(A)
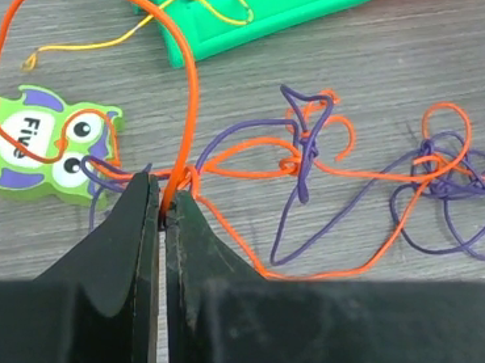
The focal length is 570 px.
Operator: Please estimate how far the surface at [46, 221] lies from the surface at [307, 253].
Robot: The surface at [46, 221] and the surface at [307, 253] are 12.7 centimetres apart.
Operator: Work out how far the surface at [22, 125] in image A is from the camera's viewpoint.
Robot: The picture puts the surface at [22, 125] in image A at a depth of 26.0 centimetres.
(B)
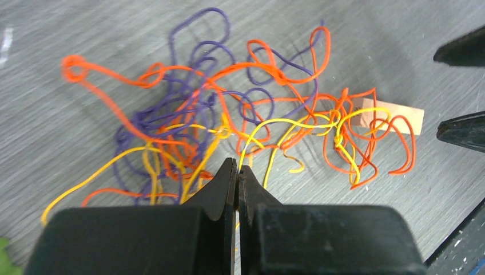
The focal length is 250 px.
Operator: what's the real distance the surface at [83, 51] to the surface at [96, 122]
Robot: From the surface at [83, 51] to the surface at [96, 122] it is 4.5 centimetres.
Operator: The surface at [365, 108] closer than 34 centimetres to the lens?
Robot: Yes
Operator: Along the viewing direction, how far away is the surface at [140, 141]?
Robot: The distance between the camera and the surface at [140, 141] comes out to 16.9 centimetres.
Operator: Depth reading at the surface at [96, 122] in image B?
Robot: The depth of the surface at [96, 122] in image B is 16.0 centimetres.
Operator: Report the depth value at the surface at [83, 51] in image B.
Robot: The distance between the lens and the surface at [83, 51] in image B is 15.4 centimetres.
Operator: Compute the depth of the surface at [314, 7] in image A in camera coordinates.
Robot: From the lens, the surface at [314, 7] in image A is about 29.3 centimetres away.
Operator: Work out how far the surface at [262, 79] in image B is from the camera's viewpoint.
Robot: The picture puts the surface at [262, 79] in image B at a depth of 19.3 centimetres.
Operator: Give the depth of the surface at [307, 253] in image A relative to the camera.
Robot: The distance between the lens and the surface at [307, 253] in image A is 28.4 centimetres.
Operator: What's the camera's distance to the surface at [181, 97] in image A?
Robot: Along the camera's viewing axis, the surface at [181, 97] in image A is 30.0 centimetres out.
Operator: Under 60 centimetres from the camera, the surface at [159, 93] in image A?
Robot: Yes
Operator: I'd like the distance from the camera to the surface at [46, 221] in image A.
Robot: As far as I can tell, the surface at [46, 221] in image A is 26.7 centimetres from the camera.
